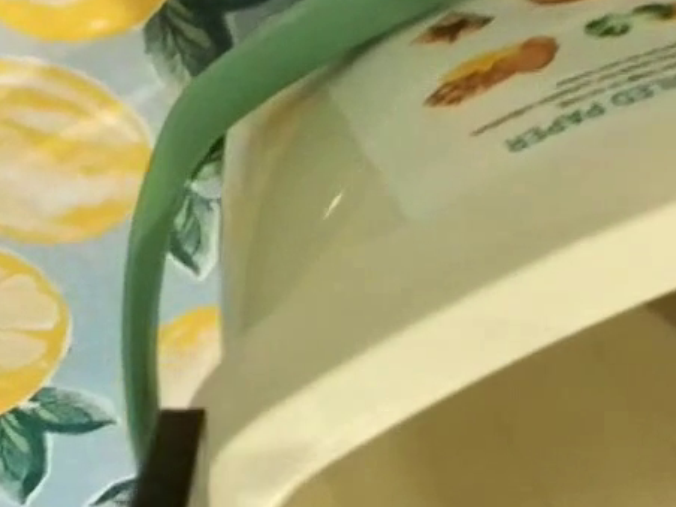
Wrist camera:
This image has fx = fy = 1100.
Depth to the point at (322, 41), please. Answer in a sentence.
From the look of it, the point at (322, 41) is 255 mm from the camera.
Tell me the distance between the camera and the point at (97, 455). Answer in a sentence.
The point at (97, 455) has a depth from the camera of 425 mm.
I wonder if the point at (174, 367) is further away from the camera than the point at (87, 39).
Yes
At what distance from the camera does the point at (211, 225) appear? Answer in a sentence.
The estimated depth of the point at (211, 225) from the camera is 384 mm.
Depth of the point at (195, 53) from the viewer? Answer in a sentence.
The distance between the lens and the point at (195, 53) is 349 mm.
